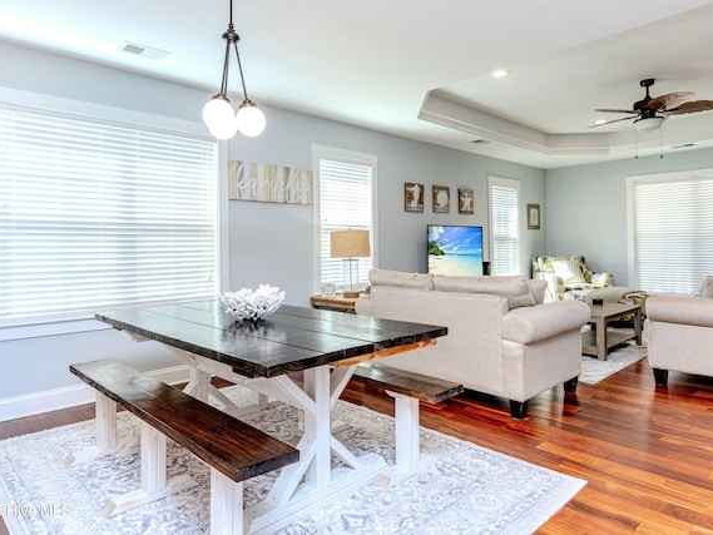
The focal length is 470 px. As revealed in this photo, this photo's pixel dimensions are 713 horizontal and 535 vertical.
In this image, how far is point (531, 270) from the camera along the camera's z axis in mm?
7797

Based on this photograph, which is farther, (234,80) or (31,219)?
(234,80)

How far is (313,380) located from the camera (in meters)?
2.08

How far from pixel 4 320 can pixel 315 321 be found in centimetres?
216

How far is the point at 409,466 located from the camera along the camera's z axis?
87.8 inches

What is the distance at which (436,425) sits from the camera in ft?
9.17

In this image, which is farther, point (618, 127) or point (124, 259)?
point (618, 127)

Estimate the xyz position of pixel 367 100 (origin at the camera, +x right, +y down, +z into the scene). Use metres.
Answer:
(0.10, -1.51, 4.23)

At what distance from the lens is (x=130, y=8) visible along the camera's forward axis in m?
2.55

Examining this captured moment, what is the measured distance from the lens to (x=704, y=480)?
6.85ft

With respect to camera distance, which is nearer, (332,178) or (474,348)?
(474,348)

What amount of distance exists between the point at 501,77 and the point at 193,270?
3.22 m

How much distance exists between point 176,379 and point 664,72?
5025 mm

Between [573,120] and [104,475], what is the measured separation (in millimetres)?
6036

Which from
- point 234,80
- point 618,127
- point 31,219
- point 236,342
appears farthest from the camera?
point 618,127

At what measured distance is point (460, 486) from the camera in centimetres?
207

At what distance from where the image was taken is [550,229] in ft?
26.5

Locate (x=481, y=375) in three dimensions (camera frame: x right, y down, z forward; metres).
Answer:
(0.79, 0.68, 2.95)

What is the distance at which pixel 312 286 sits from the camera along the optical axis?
183 inches

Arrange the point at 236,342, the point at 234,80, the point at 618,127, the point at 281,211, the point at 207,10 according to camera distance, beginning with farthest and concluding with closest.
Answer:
the point at 618,127, the point at 281,211, the point at 234,80, the point at 207,10, the point at 236,342

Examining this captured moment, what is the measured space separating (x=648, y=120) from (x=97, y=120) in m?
4.75

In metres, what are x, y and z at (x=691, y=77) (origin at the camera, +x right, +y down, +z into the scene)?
(3.14, -1.79, 4.37)

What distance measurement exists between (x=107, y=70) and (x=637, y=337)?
544 cm
